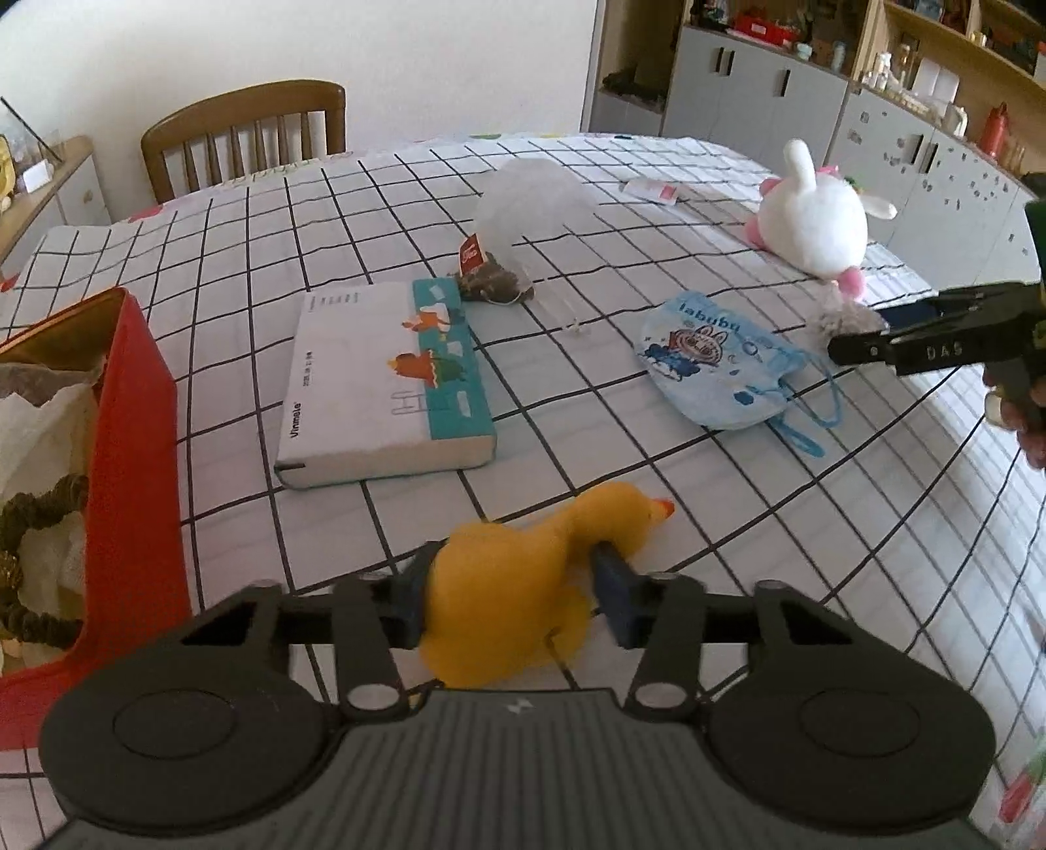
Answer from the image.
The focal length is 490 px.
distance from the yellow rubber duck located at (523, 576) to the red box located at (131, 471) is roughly 138 mm
